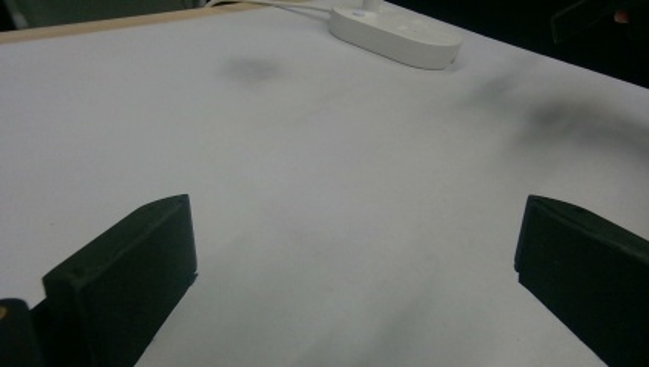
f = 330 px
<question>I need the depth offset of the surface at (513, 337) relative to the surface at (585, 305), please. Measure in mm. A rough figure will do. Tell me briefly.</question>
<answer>The gap is 91 mm.</answer>
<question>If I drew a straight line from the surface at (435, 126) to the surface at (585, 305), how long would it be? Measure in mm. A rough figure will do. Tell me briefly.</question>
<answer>246 mm or so.</answer>
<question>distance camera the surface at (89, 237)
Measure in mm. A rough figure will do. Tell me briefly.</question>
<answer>Depth: 168 mm.</answer>
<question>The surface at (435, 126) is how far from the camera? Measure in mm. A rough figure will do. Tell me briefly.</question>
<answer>I'd say 297 mm.</answer>
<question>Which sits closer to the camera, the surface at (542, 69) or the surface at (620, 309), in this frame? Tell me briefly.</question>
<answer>The surface at (620, 309) sits closer.</answer>
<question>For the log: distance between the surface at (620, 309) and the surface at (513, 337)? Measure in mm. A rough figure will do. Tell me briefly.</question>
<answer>Around 115 mm, point to point.</answer>
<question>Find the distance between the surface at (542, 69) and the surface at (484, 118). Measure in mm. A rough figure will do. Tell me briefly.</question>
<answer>Estimated: 212 mm.</answer>
